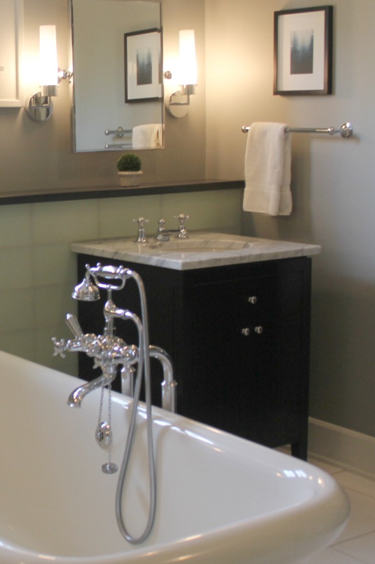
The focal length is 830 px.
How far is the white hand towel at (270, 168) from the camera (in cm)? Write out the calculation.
Edges: (267, 121), (267, 215)
True size ≈ 37.7 cm
Size in pixels = 215 - 121 = 94 px
Depth = focal length * true size / size in pixels = 830 * 37.7 / 94 = 332.9 cm
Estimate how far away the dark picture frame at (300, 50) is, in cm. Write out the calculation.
Edges: (303, 7), (303, 95)
True size ≈ 34.3 cm
Size in pixels = 95 - 7 = 88 px
Depth = focal length * true size / size in pixels = 830 * 34.3 / 88 = 323.5 cm
